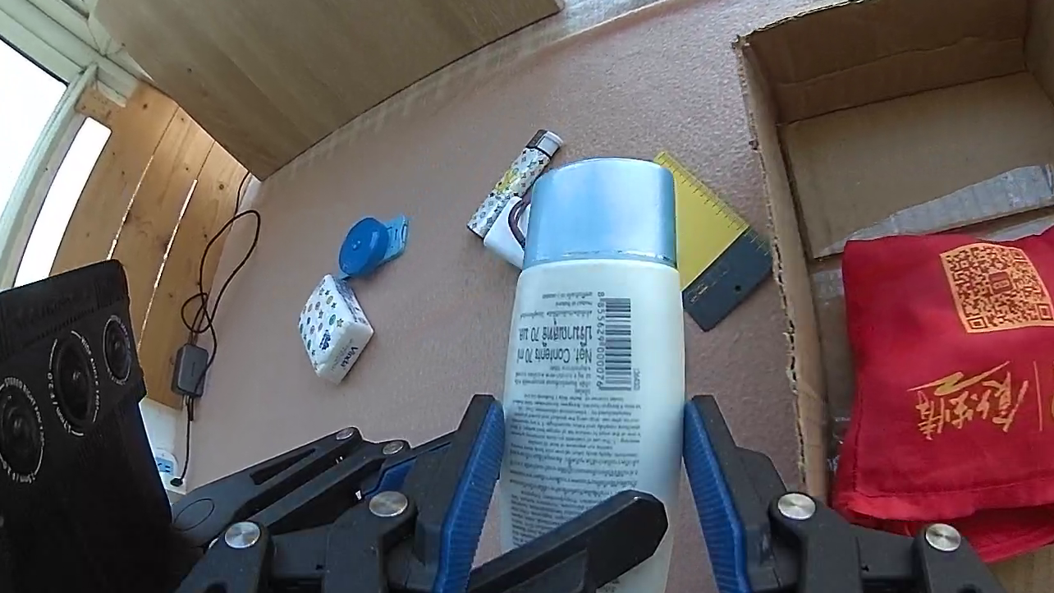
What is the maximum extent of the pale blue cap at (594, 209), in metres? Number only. 0.038
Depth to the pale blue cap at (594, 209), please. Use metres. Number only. 0.124
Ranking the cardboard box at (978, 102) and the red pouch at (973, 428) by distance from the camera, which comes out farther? cardboard box
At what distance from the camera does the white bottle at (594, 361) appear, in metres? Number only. 0.115
